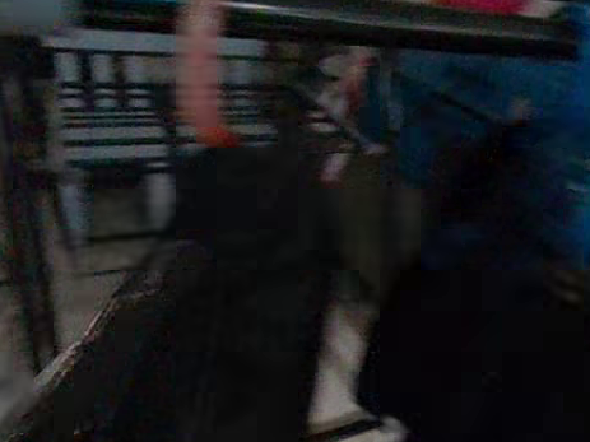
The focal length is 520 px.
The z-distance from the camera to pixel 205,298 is 8.9 centimeters.
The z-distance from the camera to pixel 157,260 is 8.5 centimeters.
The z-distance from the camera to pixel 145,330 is 6.9 centimeters.
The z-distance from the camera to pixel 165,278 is 8.0 centimeters.
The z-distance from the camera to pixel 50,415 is 6.0 centimeters.
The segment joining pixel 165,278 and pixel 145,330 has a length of 1.2 centimeters.
